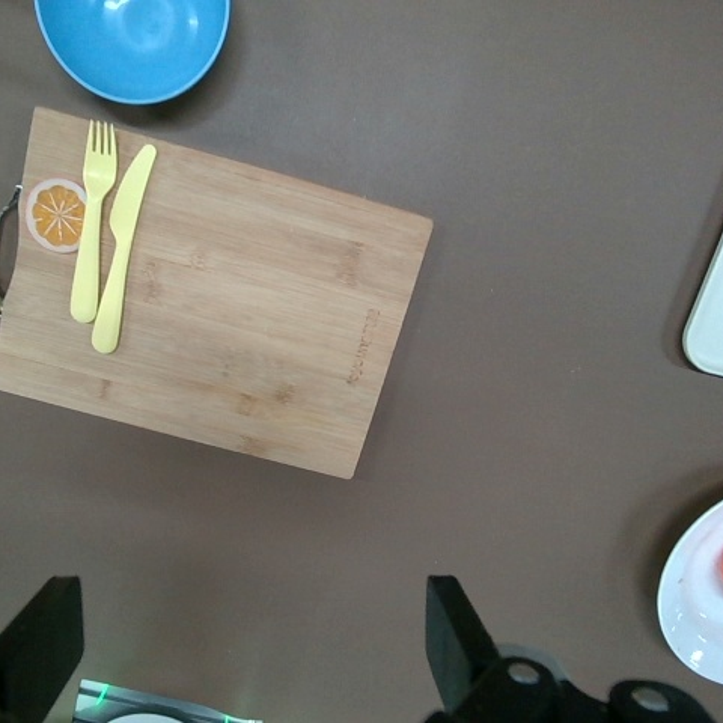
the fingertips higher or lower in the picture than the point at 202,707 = Higher.
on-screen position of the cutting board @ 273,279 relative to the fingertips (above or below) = Above.
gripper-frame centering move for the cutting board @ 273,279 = Left 0.2 in and up 4.2 in.
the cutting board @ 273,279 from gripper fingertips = 13.6 in.
